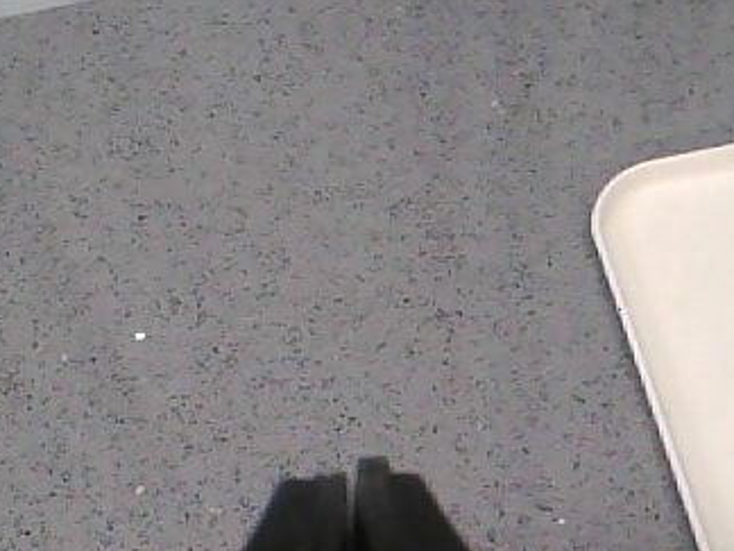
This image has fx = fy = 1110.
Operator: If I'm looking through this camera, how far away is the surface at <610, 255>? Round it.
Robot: Around 0.49 m
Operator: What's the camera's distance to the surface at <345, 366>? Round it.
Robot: Around 0.48 m
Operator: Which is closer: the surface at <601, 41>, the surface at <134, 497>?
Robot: The surface at <134, 497>
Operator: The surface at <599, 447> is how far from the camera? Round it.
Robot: Around 0.45 m
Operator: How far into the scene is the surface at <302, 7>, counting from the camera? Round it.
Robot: Around 0.60 m
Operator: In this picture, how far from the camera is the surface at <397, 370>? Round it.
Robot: Around 0.48 m
